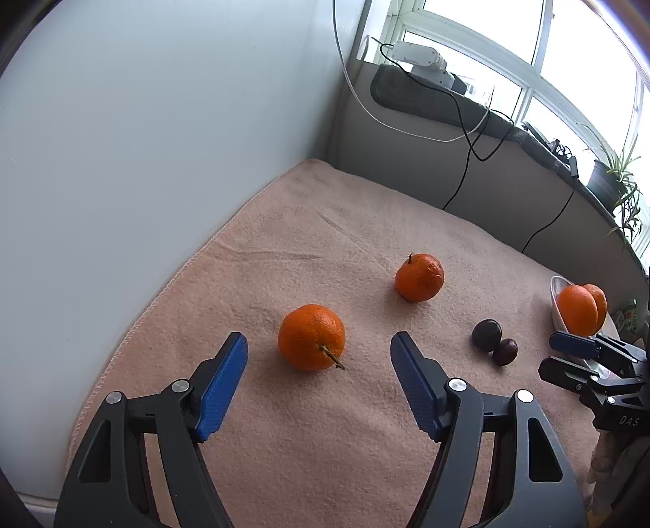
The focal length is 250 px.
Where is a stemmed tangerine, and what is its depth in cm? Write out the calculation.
Location: (312, 337)
Edge pixels: (278, 337), (345, 337)
Span in pixels = 345 − 278 = 67 px
Real span ≈ 3.6 cm
Distance = focal length × real span ÷ span in pixels = 250 × 3.6 ÷ 67 = 13.4 cm
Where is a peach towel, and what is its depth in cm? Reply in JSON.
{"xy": [325, 447], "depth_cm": 10.5}
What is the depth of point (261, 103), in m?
0.171
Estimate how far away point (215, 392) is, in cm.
7.4
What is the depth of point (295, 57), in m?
0.175
